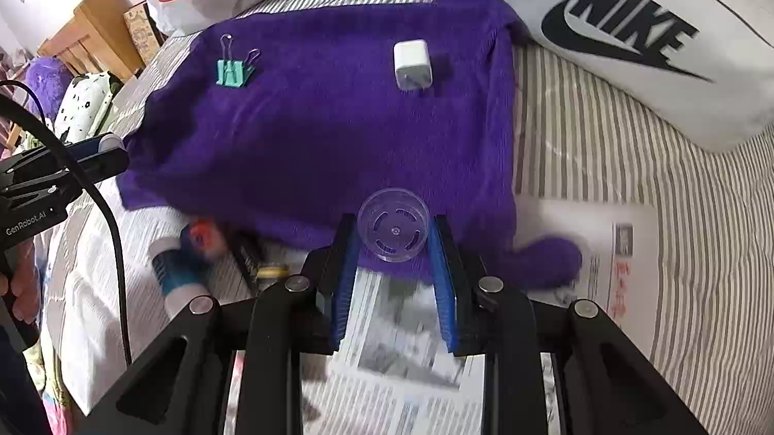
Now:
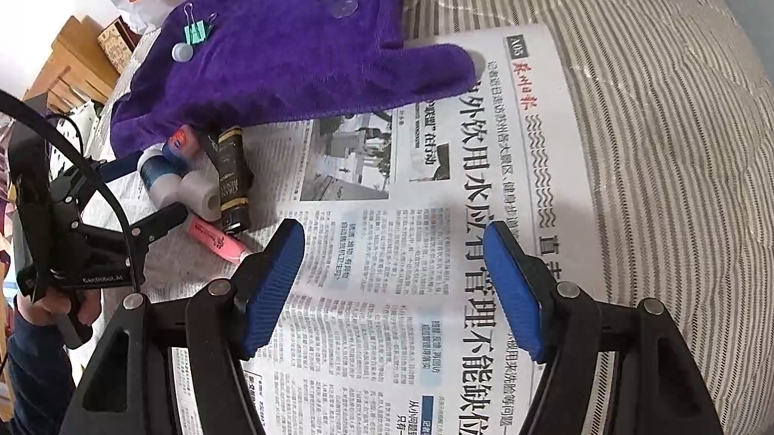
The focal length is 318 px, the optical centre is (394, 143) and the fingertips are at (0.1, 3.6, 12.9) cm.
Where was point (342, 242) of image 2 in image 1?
[402, 421]
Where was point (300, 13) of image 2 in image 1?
[371, 95]
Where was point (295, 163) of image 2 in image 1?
[354, 322]
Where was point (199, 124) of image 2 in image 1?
[230, 223]
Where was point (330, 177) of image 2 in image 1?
[396, 352]
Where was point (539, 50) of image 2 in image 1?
[643, 250]
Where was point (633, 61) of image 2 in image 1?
[719, 273]
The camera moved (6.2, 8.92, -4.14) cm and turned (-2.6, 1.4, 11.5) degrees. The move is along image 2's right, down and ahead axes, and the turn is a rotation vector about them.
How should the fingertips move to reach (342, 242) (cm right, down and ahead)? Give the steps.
In image 1: (402, 421)
Lens distortion: too large to triangulate
Depth by eye ≈ 17.8 cm
Right of the camera ≈ -3.1 cm
Down from the camera ≈ 5.8 cm
From the fingertips = (right, down, depth) − fingertips = (-3.1, 5.8, 17.8) − (0.1, 3.6, 12.9) = (-3.2, 2.2, 4.9) cm
Would closing now pinch that exact spot? no
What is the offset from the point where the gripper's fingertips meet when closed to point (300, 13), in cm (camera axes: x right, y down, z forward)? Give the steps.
In image 1: (371, 95)
Lens distortion: too large to triangulate
Depth by eye ≈ 29.1 cm
Right of the camera ≈ -9.4 cm
Down from the camera ≈ -13.0 cm
From the fingertips = (right, down, depth) − fingertips = (-9.4, -13.0, 29.1) − (0.1, 3.6, 12.9) = (-9.5, -16.6, 16.2) cm
Would closing now pinch that exact spot? no
